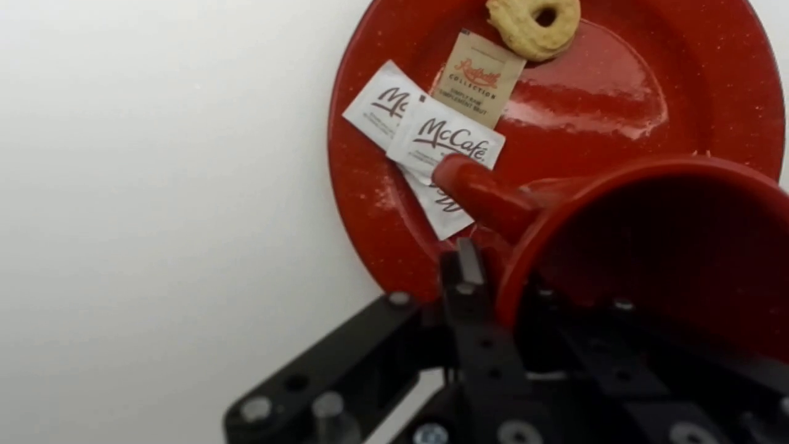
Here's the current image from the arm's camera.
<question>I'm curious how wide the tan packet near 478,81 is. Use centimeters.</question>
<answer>4.2 centimeters</answer>
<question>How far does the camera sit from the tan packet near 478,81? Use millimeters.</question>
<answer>266 millimeters</answer>
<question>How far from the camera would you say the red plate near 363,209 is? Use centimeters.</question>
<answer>26.1 centimeters</answer>
